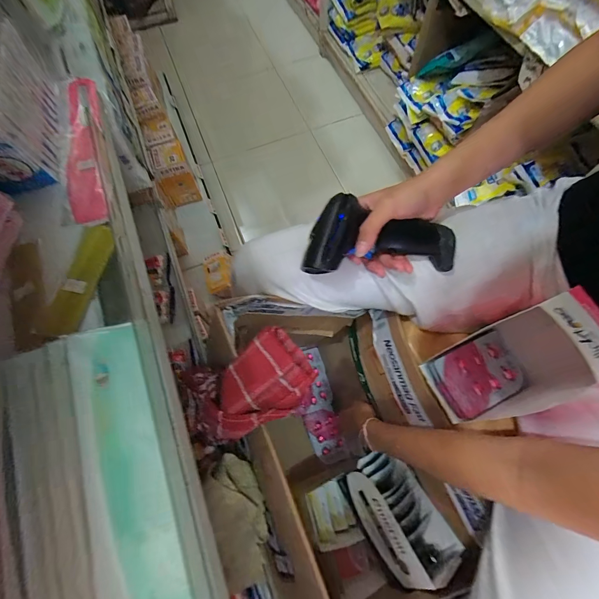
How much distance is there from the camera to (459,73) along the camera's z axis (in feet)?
2.869

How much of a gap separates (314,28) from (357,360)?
5.367 ft

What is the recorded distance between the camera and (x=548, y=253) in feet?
1.177

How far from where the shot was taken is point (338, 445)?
704 millimetres

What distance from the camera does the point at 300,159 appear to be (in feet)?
4.444

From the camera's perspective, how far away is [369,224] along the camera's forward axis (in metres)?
0.319

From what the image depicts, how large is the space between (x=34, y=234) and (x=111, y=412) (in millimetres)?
215

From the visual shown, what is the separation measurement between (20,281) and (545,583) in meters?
0.558

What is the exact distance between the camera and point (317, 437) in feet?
2.286

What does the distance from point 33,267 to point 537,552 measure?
1.808 ft

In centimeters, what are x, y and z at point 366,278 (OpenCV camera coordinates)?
(8.1, -2.5, 38.5)

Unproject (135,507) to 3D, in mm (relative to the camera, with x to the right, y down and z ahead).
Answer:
(-117, 149, 227)

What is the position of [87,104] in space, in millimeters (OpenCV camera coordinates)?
(-265, -244, 396)

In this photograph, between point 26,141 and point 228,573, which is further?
point 228,573

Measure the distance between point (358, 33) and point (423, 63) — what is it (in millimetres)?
535

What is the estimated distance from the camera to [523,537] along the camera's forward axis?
12.04 inches

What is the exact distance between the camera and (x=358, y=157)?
4.139 ft

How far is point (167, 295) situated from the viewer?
1.869ft

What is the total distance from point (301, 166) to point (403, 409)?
1.174 meters

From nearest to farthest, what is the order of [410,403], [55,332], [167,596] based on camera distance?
[167,596] < [55,332] < [410,403]

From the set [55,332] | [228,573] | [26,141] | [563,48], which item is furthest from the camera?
[563,48]

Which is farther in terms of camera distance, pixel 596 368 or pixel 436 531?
pixel 436 531

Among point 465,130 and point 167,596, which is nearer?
point 167,596
